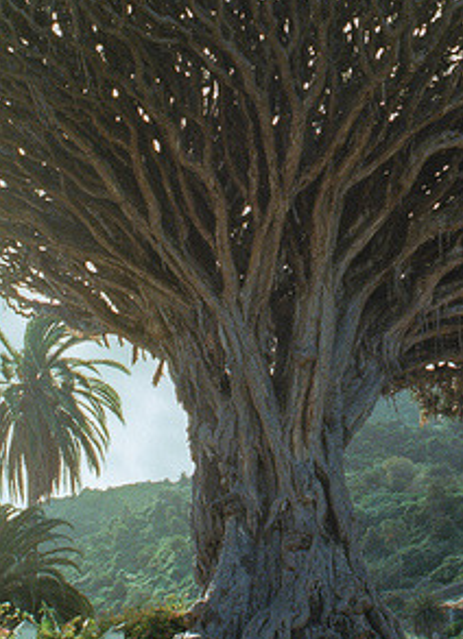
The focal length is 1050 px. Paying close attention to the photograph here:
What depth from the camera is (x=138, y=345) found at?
15.5 m

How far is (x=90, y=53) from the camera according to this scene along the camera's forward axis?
12318 mm

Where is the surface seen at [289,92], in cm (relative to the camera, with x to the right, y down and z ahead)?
(69, -265, 1263)

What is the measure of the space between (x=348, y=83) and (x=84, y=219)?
3.66m

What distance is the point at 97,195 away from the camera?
13.1 meters

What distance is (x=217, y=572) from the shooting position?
1237 centimetres

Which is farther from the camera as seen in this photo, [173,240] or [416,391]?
[416,391]

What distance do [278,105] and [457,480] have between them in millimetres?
41635

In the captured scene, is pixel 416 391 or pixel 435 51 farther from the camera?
pixel 416 391

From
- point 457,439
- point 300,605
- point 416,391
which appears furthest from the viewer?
point 457,439

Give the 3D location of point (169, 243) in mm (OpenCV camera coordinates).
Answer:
(-764, -931, 13177)

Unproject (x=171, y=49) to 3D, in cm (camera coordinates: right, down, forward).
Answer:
(-70, -318, 1285)

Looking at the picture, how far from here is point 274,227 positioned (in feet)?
42.8

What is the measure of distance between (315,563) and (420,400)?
6689mm

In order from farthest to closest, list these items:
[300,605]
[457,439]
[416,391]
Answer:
[457,439] → [416,391] → [300,605]

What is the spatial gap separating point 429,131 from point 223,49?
9.53ft

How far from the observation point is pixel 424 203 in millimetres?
13972

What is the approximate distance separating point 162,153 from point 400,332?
396 cm

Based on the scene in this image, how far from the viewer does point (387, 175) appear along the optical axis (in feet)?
46.5

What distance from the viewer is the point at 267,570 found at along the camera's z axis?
40.6 feet

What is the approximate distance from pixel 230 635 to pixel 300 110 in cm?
617

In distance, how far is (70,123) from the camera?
12.9m

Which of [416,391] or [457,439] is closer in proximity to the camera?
[416,391]
